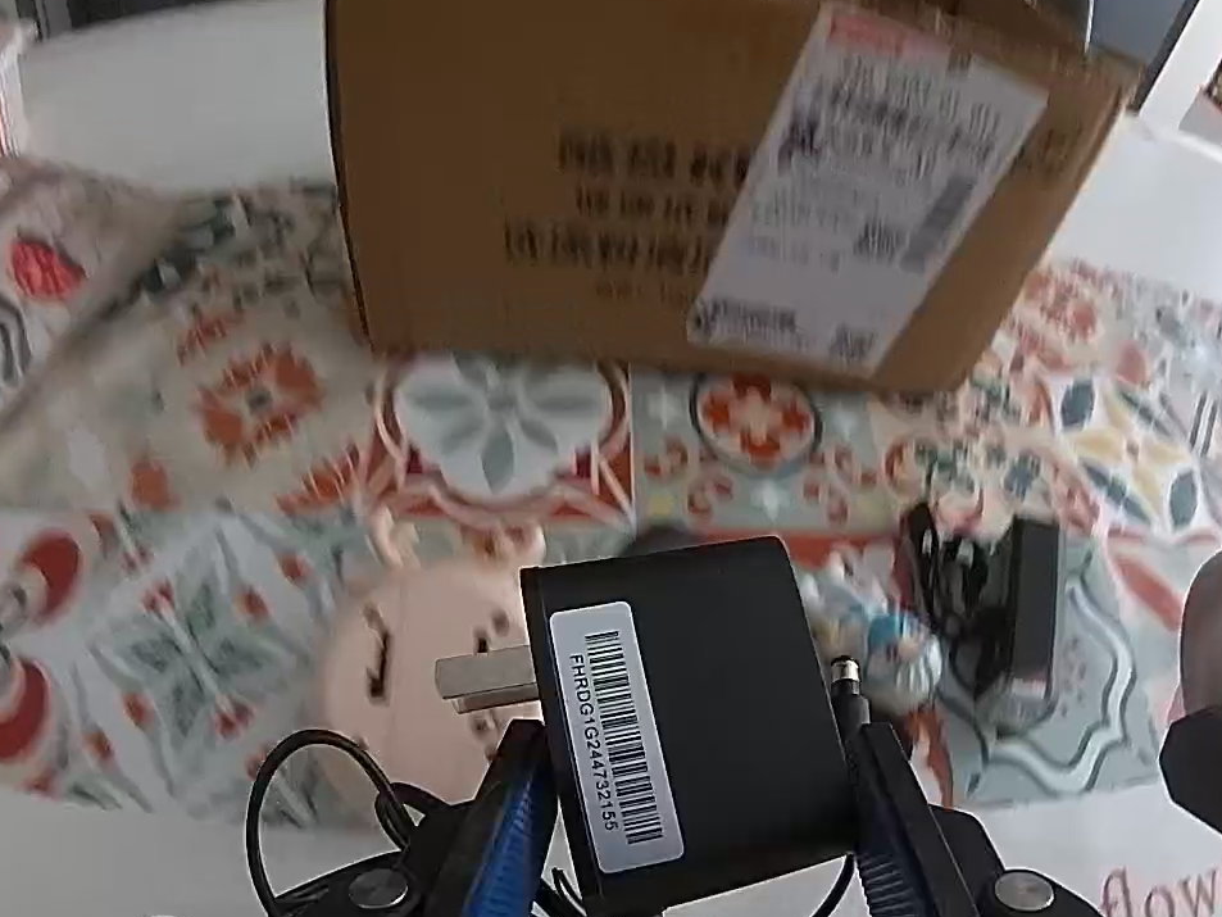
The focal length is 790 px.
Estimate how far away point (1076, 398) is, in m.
0.340
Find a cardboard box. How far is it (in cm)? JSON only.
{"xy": [562, 63], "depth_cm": 18.0}
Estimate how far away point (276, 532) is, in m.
0.232
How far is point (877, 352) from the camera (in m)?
0.284
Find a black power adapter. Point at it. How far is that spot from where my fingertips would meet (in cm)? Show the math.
Where the fingertips would meet: pixel (697, 750), depth ~ 13.1 cm
Black power adapter: pixel (696, 752), depth ~ 10.8 cm
Ahead = object depth - fingertip depth = 10.8 - 13.1 = -2.3 cm
Right of the fingertips ~ 0.0 cm
Down from the fingertips ~ -0.6 cm
Total distance = sqrt(ahead**2 + right**2 + down**2) = sqrt((-2.3)**2 + 0.0**2 + (-0.6)**2) = 2.4 cm
